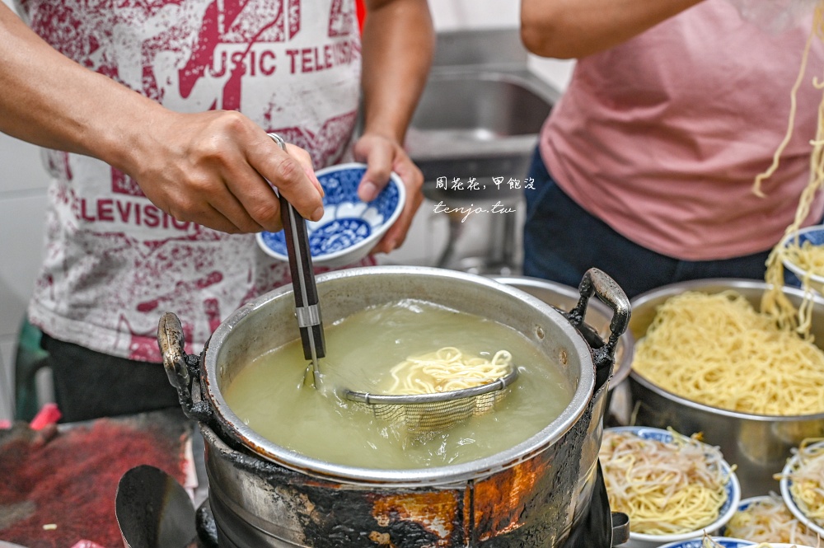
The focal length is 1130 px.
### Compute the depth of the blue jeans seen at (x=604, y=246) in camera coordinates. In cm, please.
Somewhere near 143.9 centimeters.

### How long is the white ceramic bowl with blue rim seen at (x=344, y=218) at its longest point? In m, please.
Around 0.153 meters long.

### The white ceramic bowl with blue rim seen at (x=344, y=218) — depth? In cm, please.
It's about 118.9 centimeters away.

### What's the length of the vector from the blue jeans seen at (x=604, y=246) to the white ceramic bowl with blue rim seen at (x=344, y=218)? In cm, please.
Close to 40.3 centimeters.

